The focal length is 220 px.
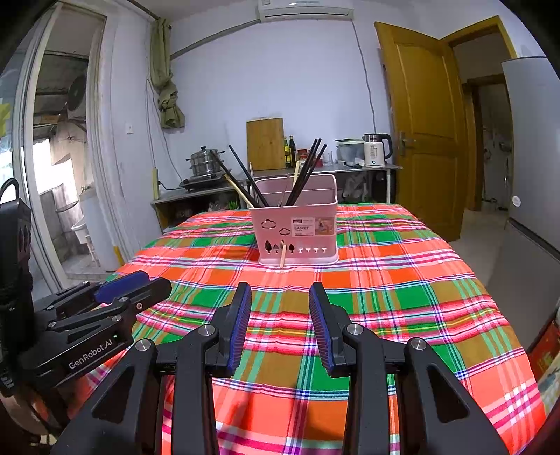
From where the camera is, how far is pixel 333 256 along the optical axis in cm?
37.1

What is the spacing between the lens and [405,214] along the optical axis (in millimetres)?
512

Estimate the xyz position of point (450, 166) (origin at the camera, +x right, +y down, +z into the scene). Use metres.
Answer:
(1.487, -0.591, 1.344)

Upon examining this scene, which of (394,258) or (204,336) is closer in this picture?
(204,336)

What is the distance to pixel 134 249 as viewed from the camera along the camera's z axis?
4.259 feet

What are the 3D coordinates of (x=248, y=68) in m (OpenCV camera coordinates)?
(-0.264, -1.448, 1.453)

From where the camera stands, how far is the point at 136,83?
105.2cm

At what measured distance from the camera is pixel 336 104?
1548 millimetres

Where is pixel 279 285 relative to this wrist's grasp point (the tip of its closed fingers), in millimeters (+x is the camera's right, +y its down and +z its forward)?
(0, 42, 200)

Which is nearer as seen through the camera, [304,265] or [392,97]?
[304,265]

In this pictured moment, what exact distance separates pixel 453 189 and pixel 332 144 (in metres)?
1.191

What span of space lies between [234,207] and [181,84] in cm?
133.8

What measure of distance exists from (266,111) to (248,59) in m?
0.561

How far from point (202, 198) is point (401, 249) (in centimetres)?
151.5

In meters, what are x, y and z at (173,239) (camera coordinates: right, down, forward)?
(-0.293, 0.013, 0.551)

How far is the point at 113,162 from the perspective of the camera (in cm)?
103.6

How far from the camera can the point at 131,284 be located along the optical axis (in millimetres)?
160

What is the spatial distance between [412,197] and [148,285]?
1.799 m

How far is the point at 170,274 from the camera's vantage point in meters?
0.386

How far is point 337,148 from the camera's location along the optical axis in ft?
5.381

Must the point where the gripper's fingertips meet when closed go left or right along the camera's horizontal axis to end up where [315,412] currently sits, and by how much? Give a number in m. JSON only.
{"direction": "right", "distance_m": 0.032}

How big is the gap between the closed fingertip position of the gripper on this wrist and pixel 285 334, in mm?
135

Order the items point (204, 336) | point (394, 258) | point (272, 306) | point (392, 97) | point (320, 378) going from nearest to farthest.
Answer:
point (204, 336) → point (320, 378) → point (272, 306) → point (394, 258) → point (392, 97)

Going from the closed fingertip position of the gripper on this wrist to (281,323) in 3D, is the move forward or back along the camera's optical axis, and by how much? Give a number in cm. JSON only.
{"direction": "forward", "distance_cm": 12.6}

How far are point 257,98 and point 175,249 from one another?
1.616 meters

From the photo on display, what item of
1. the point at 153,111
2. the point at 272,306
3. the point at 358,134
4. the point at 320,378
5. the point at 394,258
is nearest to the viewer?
the point at 320,378

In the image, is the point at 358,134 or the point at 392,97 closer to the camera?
the point at 392,97
